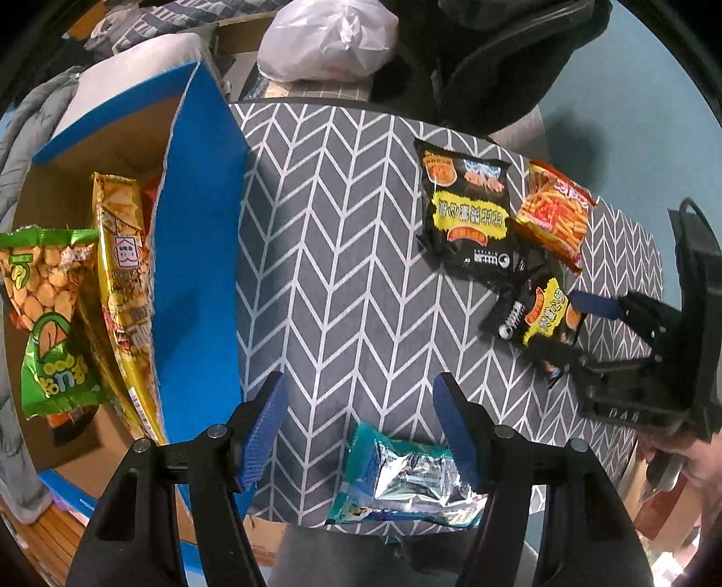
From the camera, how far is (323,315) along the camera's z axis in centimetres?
20.0

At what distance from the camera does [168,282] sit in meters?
0.099

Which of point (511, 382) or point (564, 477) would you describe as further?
point (511, 382)

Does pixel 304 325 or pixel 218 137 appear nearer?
pixel 218 137

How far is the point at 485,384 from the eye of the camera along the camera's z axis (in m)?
0.207

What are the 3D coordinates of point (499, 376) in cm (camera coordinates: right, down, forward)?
(11.9, 6.1, 20.8)

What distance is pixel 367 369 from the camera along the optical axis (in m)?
0.201

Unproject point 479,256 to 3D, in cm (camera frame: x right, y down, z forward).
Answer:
(8.9, -3.6, 19.0)

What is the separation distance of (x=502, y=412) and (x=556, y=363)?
8.5cm

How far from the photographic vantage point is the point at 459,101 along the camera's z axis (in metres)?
0.280

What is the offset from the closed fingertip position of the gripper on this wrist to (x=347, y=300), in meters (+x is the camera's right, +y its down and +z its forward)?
(-0.008, -0.038, 0.071)

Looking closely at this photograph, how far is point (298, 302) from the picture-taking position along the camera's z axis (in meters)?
0.199

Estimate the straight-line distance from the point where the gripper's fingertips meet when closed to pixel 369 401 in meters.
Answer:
0.080

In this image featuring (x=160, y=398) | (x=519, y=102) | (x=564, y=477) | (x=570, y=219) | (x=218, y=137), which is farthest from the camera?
(x=519, y=102)

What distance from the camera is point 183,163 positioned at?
4.00 inches

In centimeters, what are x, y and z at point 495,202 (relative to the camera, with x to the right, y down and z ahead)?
(10.6, -7.9, 18.5)

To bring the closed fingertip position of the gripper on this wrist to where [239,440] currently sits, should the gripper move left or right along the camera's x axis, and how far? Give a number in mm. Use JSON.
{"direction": "left", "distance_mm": 35}

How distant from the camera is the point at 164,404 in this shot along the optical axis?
87 millimetres

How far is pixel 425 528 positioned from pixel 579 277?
11.61 inches

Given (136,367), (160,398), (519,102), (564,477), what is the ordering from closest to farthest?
(564,477), (160,398), (136,367), (519,102)

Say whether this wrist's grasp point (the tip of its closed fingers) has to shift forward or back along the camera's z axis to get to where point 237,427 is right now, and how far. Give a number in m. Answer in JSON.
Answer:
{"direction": "back", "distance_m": 0.055}

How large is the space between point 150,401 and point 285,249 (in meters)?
0.141

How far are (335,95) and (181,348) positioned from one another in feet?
1.589

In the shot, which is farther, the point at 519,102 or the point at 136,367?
the point at 519,102

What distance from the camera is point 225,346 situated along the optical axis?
0.555 feet

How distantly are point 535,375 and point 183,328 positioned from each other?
0.270 m

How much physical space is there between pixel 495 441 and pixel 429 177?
0.574 ft
